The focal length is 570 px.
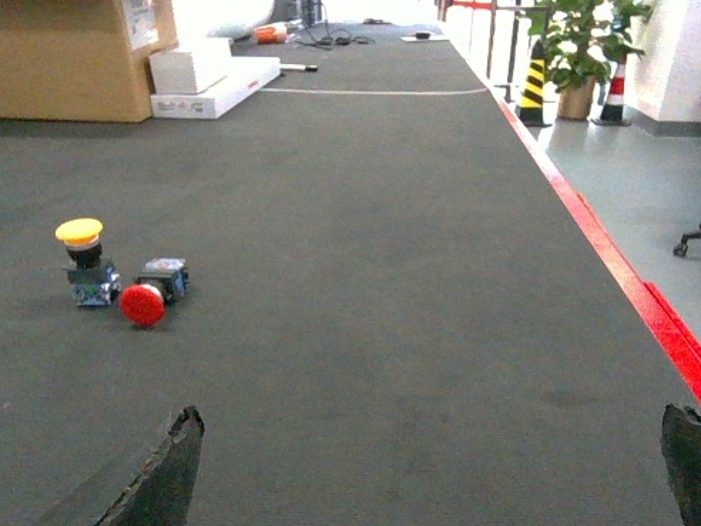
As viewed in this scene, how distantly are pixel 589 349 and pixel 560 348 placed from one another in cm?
2.4

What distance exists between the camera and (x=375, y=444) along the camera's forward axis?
1.267 feet

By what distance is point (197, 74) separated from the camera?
120.6 cm

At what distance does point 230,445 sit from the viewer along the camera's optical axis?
1.273ft

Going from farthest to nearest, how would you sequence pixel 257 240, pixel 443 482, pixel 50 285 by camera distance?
1. pixel 257 240
2. pixel 50 285
3. pixel 443 482

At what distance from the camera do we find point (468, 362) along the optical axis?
1.536 ft

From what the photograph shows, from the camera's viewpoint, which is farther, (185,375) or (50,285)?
(50,285)

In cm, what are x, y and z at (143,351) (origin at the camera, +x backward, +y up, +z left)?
(-48.7, -7.5, 17.4)

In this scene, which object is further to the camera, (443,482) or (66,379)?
(66,379)

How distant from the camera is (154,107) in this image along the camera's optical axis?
48.10 inches

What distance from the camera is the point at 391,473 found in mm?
362

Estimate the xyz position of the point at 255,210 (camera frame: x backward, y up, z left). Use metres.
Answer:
(-0.784, 0.070, 0.126)

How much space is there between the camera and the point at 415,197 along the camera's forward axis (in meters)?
0.83

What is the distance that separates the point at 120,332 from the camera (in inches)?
20.15

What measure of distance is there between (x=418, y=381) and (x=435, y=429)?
5.6cm

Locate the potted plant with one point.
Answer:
(589, 19)

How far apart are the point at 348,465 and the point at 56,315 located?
1.080 feet

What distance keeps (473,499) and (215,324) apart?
282mm
